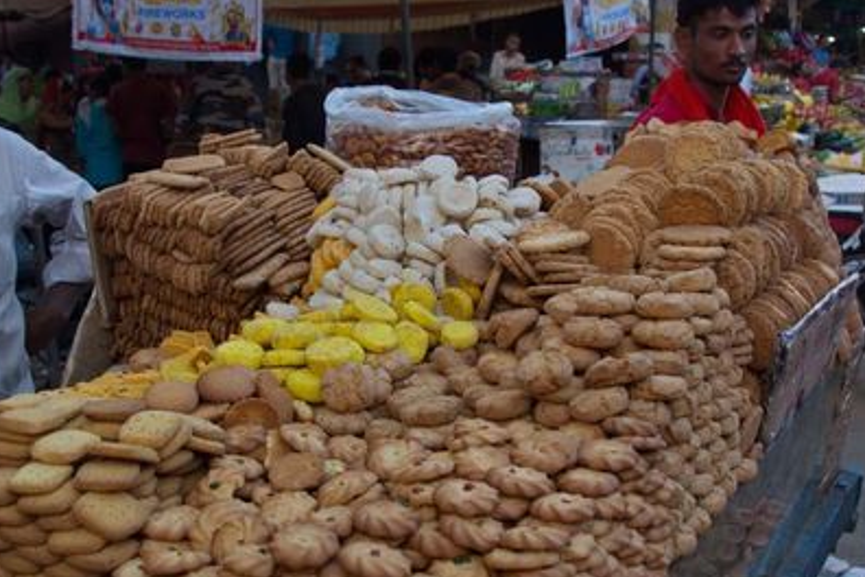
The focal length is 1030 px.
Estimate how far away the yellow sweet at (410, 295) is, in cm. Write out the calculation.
Endpoints: (390, 292), (436, 296)
Real span ≈ 10.1 cm
Span in the image = √((436 − 390)² + (296 − 292)²) = 46 px
Distance = focal length × real span ÷ span in the image = 1030 × 10.1 ÷ 46 = 226.2 cm
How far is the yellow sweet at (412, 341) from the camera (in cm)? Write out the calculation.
Endpoints: (413, 322), (413, 362)
Real span ≈ 8.2 cm
Span in the image = 362 − 322 = 40 px
Distance = focal length × real span ÷ span in the image = 1030 × 8.2 ÷ 40 = 211.2 cm
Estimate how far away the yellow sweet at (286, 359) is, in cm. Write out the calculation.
Endpoints: (263, 358), (305, 358)
Real span ≈ 8.4 cm
Span in the image = 305 − 263 = 42 px
Distance = focal length × real span ÷ span in the image = 1030 × 8.4 ÷ 42 = 206.0 cm
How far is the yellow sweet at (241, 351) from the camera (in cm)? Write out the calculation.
Endpoints: (214, 349), (263, 356)
Real span ≈ 9.9 cm
Span in the image = √((263 − 214)² + (356 − 349)²) = 49 px
Distance = focal length × real span ÷ span in the image = 1030 × 9.9 ÷ 49 = 208.1 cm
